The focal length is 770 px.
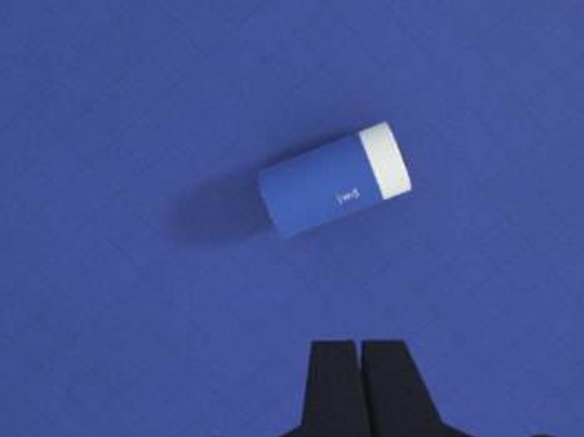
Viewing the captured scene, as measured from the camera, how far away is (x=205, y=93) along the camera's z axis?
0.28 metres

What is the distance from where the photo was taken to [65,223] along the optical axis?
0.30 metres

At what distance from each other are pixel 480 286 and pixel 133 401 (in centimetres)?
14.9

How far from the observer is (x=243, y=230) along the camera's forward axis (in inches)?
11.76

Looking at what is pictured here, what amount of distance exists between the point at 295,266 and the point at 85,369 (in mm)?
97

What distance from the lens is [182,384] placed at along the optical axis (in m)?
0.32

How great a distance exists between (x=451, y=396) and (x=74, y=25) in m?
0.21

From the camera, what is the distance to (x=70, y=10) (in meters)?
0.28

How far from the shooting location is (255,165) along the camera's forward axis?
292mm

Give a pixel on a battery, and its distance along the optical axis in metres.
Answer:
(335, 180), 0.267 metres

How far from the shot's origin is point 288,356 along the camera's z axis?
31.4cm

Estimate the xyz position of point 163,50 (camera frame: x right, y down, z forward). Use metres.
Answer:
(-0.046, -0.061, 0.280)

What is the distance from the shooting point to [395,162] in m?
0.27

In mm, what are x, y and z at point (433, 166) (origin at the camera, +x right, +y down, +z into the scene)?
(54, -20, 292)
